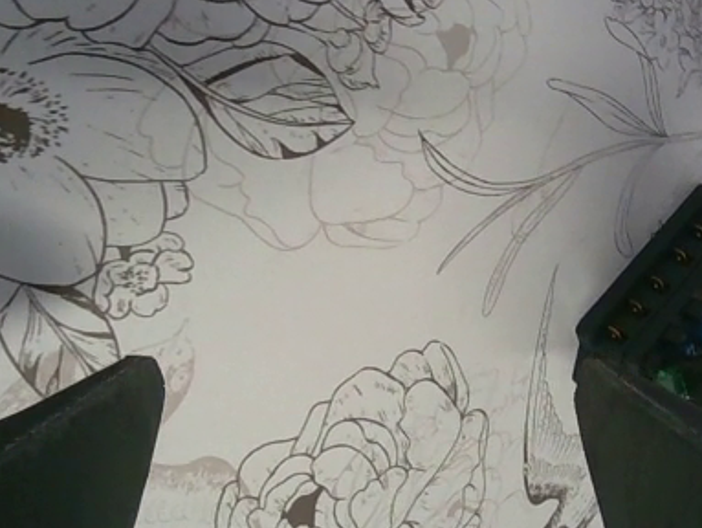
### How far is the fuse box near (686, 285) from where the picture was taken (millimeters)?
297mm.

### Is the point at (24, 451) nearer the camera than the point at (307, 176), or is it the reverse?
Should be the point at (24, 451).

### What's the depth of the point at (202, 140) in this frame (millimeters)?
172mm from the camera.

